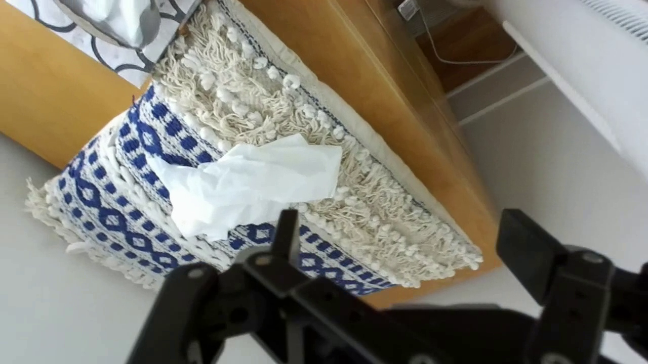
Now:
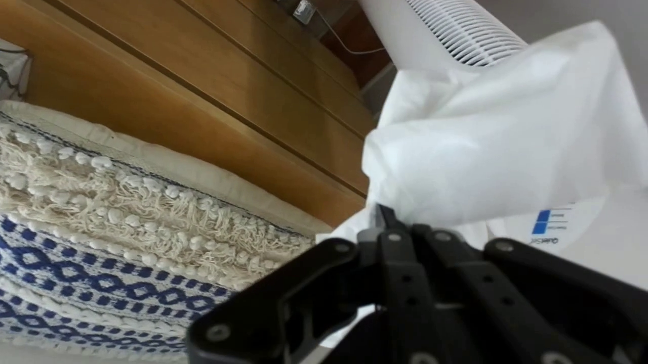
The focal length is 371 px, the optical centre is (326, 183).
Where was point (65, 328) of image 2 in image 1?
[167, 257]
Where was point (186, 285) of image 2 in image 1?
[307, 239]
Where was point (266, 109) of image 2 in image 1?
[404, 81]
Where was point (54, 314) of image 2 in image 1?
[167, 238]
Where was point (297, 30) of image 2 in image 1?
[398, 23]
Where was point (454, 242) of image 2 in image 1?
on the gripper
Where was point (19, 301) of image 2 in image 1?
[138, 216]
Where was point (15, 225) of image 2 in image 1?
[178, 131]
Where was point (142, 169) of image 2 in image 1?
[317, 101]
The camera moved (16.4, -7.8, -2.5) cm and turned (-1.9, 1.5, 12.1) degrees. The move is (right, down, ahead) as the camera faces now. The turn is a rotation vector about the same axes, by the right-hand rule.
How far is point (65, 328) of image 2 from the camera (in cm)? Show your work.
Same point in image 1: (167, 257)
Lens distortion: small
With the camera's turn undone = (167, 257) rotated by (1.9, -1.5, -12.1) degrees = (175, 278)
Shift in x = 175 - 65 = 110 px
Pixels from centre = 175 - 326 = -151 px
Depth = (focal length * move right - pixels from centre * move ahead) / shift = (371 * 16.4 - (-151) * (-2.5)) / 110 = (6084.4 - 377.5) / 110 = 5706.9 / 110 = 51.9 cm
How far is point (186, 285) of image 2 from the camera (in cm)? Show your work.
Same point in image 1: (307, 239)
Lens distortion: small
With the camera's turn undone = (307, 239) rotated by (1.9, -1.5, -12.1) degrees = (308, 230)
Shift in x = 308 - 186 = 122 px
Pixels from centre = 308 - 326 = -18 px
Depth = (focal length * move right - pixels from centre * move ahead) / shift = (371 * 16.4 - (-18) * (-2.5)) / 122 = (6084.4 - 45) / 122 = 6039.4 / 122 = 49.5 cm
